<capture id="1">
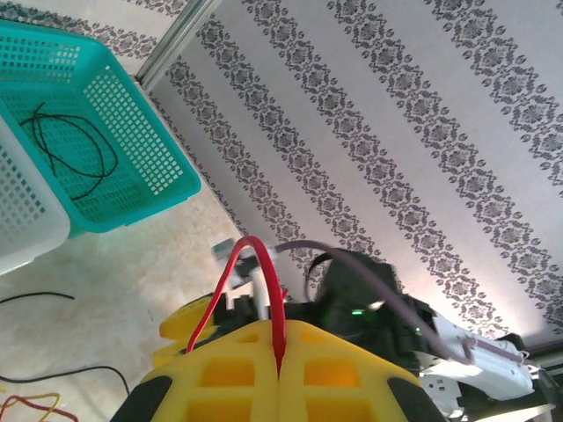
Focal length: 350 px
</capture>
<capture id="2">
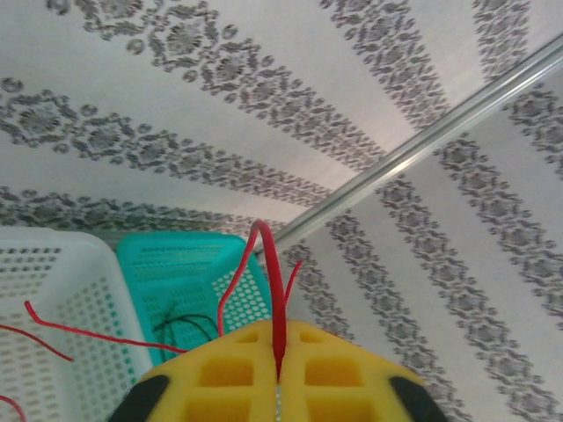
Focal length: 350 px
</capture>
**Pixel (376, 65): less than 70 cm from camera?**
Yes

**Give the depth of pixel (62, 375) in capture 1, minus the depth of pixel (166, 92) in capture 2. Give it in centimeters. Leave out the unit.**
9

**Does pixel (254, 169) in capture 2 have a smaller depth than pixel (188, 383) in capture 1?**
No

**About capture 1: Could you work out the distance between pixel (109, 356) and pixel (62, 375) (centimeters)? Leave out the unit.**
6

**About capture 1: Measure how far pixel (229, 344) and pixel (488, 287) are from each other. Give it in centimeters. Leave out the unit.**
77

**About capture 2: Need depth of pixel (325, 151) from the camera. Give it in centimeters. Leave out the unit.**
58

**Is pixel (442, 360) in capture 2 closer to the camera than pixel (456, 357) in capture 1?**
No

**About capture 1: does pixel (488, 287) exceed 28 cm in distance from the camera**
Yes

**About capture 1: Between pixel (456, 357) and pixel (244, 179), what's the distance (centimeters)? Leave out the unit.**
62

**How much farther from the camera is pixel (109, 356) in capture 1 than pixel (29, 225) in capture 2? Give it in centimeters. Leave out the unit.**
7

